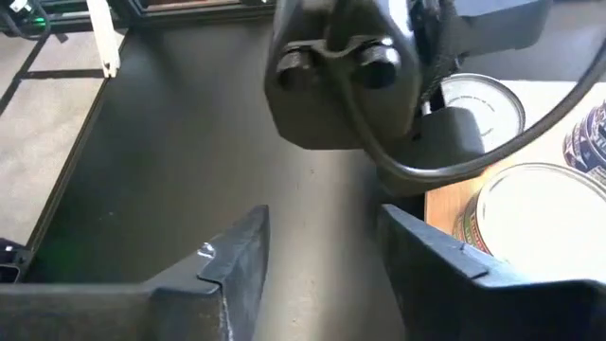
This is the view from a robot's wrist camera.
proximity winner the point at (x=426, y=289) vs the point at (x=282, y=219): the point at (x=426, y=289)
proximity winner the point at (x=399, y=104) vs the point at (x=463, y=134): the point at (x=399, y=104)
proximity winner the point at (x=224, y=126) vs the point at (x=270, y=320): the point at (x=270, y=320)
